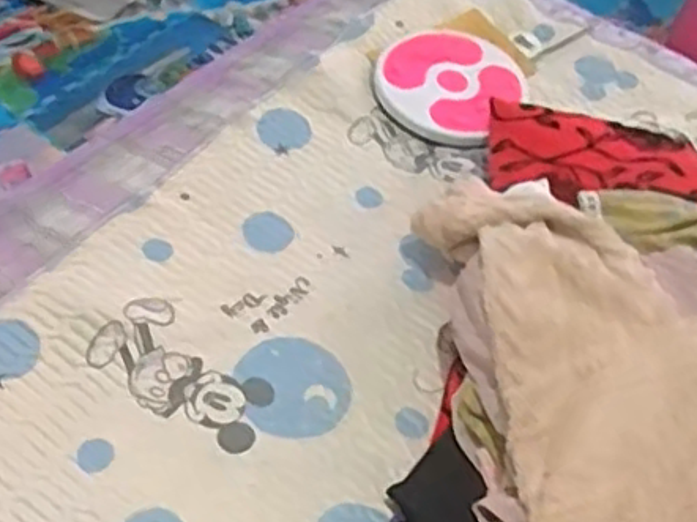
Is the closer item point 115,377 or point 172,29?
point 115,377

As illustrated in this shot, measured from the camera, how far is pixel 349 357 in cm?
116.4

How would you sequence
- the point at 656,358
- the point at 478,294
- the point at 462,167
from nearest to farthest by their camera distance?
the point at 656,358, the point at 478,294, the point at 462,167

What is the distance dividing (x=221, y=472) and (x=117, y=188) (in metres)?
0.458

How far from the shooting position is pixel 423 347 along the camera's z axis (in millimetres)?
1180

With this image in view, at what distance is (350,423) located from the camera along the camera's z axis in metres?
1.097

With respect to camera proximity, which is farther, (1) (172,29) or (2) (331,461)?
(1) (172,29)

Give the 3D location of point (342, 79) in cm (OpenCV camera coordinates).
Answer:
(-1.0, -29.2, 145.0)

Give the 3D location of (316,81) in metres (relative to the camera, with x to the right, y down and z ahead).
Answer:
(-0.053, -0.287, 1.436)

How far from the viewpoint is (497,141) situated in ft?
4.445

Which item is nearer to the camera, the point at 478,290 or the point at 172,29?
the point at 478,290

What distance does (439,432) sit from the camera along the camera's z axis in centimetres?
107.7

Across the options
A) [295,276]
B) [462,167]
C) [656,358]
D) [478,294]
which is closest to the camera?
[656,358]

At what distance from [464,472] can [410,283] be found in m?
0.321

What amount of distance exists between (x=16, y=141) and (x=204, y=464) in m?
1.105

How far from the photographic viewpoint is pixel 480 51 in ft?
5.032

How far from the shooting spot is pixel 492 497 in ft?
3.092

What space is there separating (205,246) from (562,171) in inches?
19.80

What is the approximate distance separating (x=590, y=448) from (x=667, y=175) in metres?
0.466

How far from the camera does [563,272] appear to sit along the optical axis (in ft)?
3.462

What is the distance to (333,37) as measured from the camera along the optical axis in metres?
1.519

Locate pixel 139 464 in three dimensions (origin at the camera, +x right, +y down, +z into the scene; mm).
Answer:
(-245, 239, 1028)

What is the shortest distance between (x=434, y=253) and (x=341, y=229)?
14.0 cm
